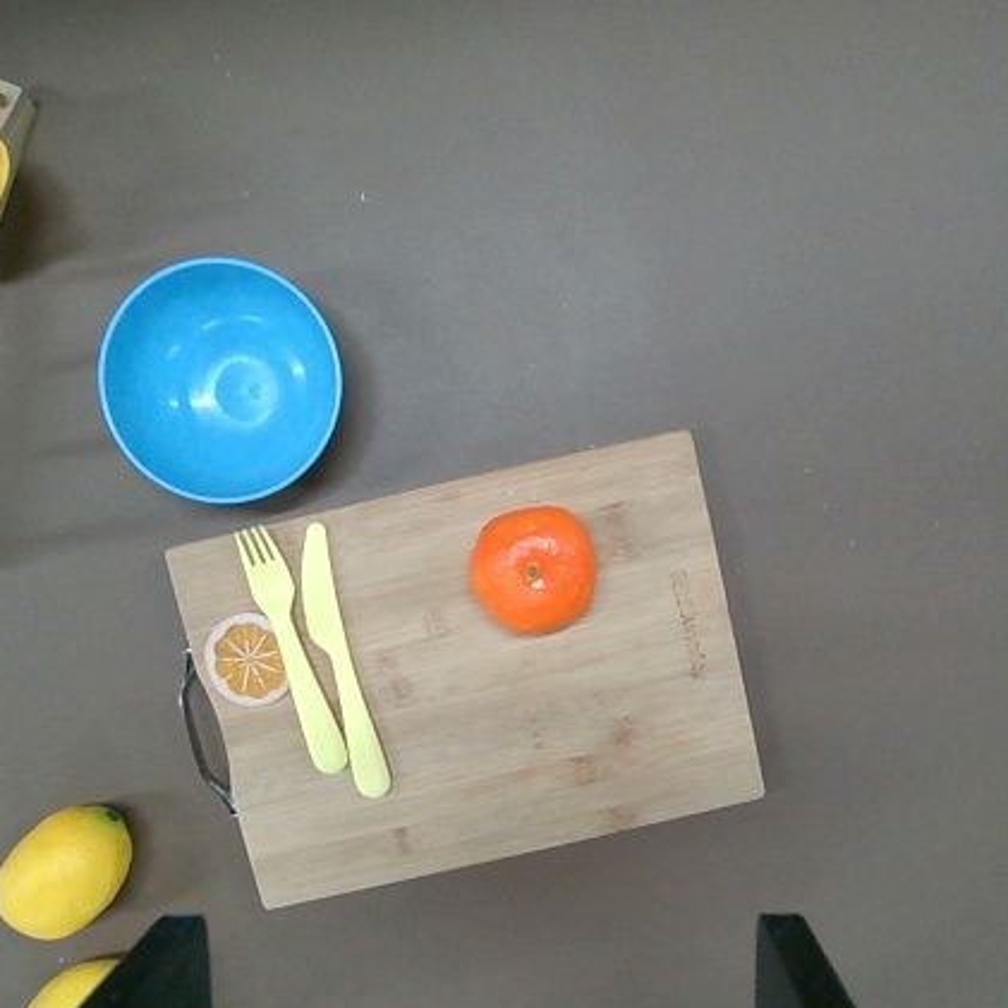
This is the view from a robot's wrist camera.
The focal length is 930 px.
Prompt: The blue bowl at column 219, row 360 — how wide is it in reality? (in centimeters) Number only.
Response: 13.4

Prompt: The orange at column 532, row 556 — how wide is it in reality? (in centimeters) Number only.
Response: 7.2

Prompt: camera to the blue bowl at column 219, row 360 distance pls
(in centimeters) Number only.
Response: 55.2

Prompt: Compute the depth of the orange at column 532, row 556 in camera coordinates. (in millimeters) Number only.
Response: 520

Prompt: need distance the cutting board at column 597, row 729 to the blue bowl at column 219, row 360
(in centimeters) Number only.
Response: 32.1

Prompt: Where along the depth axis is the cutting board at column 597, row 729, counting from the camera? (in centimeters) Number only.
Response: 58.3

